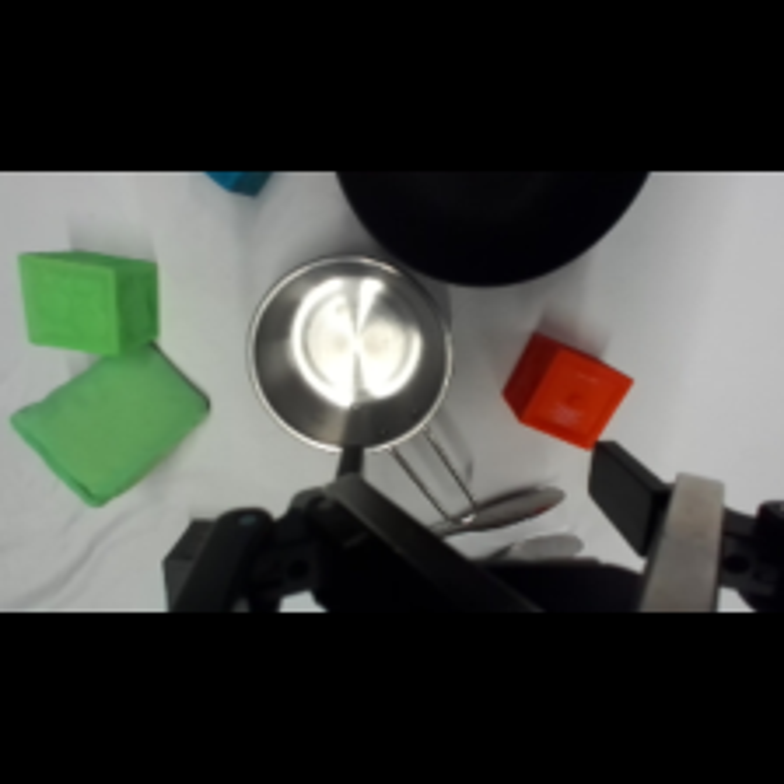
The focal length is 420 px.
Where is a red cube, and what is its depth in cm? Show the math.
Position in the image: (565, 393)
Edge pixels: (546, 431), (584, 356)
Size in the image = sqrt((584 - 546)^2 + (431 - 356)^2) = 84 px
Physical size ≈ 5.3 cm
Distance from the camera = focal length * physical size / size in the image = 420 * 5.3 / 84 = 26.5 cm
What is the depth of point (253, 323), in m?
0.26
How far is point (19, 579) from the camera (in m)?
0.39
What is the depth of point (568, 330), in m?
0.31
